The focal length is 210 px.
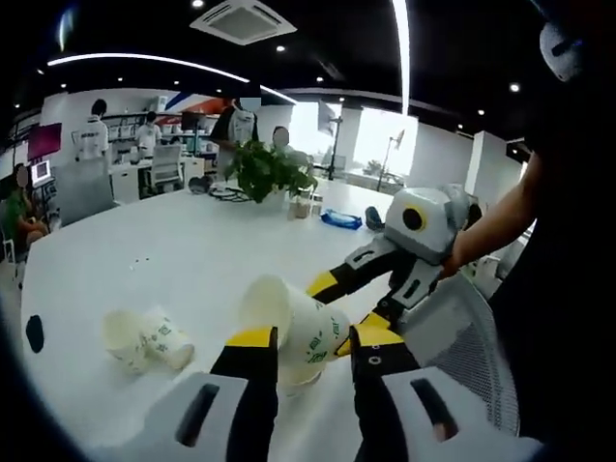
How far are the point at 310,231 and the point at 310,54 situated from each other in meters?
4.177

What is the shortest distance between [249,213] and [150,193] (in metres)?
2.577

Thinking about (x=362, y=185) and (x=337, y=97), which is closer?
(x=362, y=185)

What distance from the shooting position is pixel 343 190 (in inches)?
65.19

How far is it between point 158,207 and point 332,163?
1.926 meters

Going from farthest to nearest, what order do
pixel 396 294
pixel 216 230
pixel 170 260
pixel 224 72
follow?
pixel 224 72 > pixel 216 230 > pixel 170 260 > pixel 396 294

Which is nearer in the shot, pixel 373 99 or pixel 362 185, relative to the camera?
pixel 362 185

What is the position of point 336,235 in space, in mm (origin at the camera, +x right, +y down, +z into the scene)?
(107, 17, 776)

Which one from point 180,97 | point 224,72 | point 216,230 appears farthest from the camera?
point 180,97

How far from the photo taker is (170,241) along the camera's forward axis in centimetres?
53.5

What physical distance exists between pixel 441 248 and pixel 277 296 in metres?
0.157

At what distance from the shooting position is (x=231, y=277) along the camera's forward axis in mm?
448

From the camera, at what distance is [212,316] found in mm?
329

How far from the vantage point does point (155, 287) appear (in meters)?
0.349

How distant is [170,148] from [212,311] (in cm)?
296.4

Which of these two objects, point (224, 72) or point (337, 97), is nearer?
point (224, 72)

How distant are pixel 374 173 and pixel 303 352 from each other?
429.3 centimetres

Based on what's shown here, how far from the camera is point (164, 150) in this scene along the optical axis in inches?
87.19

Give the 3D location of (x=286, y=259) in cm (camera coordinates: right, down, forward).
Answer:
(-5.9, 7.9, 56.6)

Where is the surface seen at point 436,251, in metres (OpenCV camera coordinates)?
(0.125, 0.020, 0.170)

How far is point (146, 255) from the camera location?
1.435 feet

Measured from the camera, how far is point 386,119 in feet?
15.715

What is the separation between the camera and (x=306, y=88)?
4711mm
